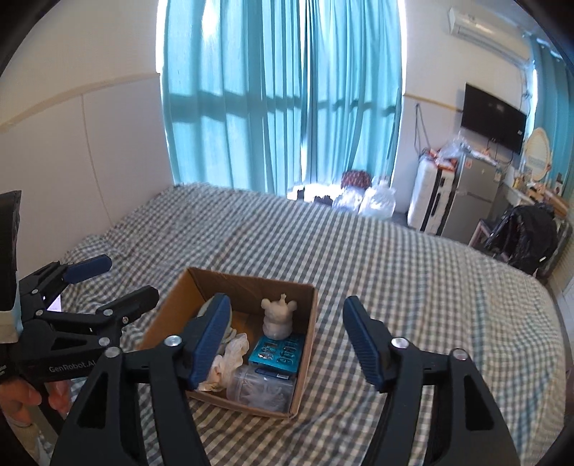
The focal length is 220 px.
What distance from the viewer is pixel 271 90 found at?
1303mm

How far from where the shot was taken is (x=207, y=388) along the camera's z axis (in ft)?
0.818

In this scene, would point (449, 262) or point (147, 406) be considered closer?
point (147, 406)

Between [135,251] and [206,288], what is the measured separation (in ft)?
1.062

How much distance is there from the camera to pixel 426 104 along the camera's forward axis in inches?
54.11

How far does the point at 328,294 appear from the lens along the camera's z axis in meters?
0.415

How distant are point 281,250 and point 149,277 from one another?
1.071 feet

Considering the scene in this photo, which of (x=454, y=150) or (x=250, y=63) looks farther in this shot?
(x=454, y=150)

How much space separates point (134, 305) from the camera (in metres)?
0.119

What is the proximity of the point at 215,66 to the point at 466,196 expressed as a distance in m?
1.923

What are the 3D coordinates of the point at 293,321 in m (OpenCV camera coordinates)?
(0.011, 0.136, 0.360)

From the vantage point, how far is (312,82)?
68.31 inches

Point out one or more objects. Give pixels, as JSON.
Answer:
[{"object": "clear plastic container", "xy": [262, 391]}]

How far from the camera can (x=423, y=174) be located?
1441 mm

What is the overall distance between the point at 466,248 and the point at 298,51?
2021mm

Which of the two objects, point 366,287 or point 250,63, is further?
point 250,63

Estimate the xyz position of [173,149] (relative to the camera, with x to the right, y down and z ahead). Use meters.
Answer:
(-0.485, -0.390, 0.800)

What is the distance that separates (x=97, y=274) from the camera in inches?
6.45
